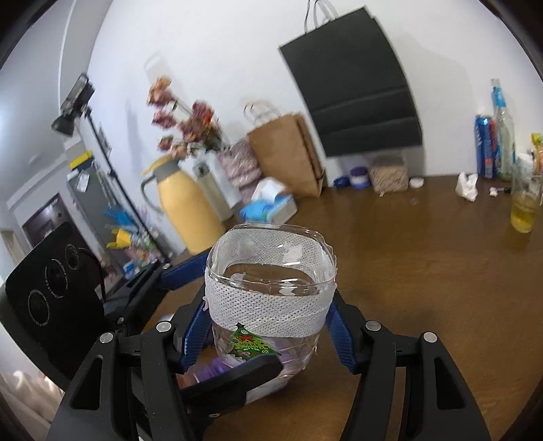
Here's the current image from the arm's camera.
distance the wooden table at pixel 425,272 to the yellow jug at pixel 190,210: 22.7 in.
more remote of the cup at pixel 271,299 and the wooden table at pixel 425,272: The wooden table.
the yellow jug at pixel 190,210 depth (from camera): 22.4 in.
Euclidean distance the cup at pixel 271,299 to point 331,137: 18.6 in.
